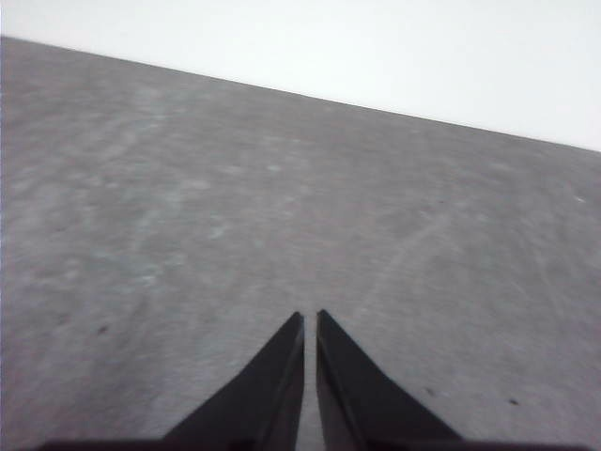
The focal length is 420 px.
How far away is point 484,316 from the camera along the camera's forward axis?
1.040 ft

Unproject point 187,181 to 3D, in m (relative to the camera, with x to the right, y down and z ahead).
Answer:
(-0.114, -0.040, 0.399)

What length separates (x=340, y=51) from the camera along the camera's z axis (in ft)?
2.109

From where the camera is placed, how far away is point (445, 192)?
47.8 cm

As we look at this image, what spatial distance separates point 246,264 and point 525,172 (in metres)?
0.430

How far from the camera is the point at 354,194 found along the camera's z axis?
17.16 inches

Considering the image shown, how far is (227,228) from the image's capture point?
350mm

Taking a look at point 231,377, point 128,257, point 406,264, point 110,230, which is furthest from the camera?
point 406,264

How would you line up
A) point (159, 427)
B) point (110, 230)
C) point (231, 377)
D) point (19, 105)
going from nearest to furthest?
point (159, 427) → point (231, 377) → point (110, 230) → point (19, 105)

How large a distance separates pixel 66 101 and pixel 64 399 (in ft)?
1.322

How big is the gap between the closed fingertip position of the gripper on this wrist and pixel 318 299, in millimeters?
179

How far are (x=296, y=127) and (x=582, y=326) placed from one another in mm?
387

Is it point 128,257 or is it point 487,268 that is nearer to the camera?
point 128,257

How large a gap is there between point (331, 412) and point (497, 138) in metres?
0.660

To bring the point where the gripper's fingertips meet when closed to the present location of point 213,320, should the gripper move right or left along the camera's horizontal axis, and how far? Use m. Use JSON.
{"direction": "left", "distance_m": 0.061}

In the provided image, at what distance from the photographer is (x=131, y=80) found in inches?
23.38

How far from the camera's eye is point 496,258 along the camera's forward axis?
0.383 meters

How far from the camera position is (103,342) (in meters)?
0.241

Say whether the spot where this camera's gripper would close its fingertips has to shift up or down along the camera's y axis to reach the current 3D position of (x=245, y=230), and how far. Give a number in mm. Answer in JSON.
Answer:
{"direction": "up", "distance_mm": 24}

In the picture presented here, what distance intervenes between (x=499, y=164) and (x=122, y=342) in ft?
1.675

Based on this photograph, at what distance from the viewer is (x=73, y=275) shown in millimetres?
277

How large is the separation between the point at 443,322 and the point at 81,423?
0.754ft

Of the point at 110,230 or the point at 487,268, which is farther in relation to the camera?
the point at 487,268

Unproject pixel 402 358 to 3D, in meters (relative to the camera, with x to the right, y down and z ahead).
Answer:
(0.060, 0.085, 0.269)

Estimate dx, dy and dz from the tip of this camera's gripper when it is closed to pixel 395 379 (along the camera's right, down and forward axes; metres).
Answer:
(0.052, 0.064, 0.133)

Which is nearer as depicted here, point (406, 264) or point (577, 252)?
point (406, 264)

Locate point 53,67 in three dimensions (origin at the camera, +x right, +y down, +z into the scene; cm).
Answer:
(-35.1, -21.6, 58.4)
